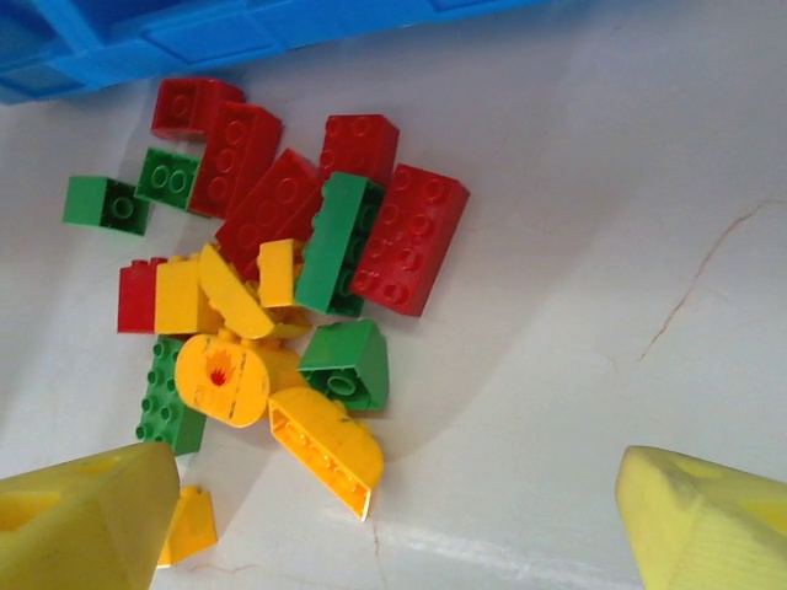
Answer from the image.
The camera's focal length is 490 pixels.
Which side of the image would the hollow green brick at (100, 202) move toward on its way to the yellow-orange curved lego at (335, 445), the left or the right?
right
Is the hollow green brick at (100, 202) narrow enough to fit between fingers with a 0.013 meters opening? Return a boolean.
False
To get to the hollow green brick at (100, 202), does the yellow-orange curved lego at (335, 445) need to travel up or down in the frame?
up
